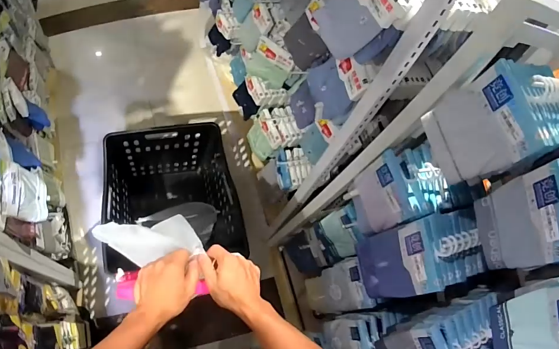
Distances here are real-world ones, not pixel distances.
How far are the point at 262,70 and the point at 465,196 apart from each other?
748 mm

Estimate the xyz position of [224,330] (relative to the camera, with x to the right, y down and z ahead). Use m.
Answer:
(-0.248, 0.752, 1.617)

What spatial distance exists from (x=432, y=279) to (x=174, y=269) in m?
0.43

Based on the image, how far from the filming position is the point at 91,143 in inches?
67.16

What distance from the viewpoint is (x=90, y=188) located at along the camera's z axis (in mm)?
1648

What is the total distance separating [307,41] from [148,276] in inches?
25.91

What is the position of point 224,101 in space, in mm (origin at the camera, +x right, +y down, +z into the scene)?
(-280, -385, 1878)

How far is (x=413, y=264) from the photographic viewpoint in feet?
1.97

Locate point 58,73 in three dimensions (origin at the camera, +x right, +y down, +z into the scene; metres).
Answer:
(-1.323, -0.663, 1.874)

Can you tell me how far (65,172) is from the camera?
5.266 feet

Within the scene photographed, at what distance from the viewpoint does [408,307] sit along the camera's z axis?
0.89m

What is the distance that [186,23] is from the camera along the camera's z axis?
204.1 centimetres

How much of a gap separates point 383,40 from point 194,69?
5.261ft

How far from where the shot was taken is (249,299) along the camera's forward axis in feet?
1.76

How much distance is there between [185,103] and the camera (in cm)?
190.5

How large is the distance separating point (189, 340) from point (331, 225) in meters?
0.85

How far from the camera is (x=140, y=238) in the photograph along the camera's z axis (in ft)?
2.30
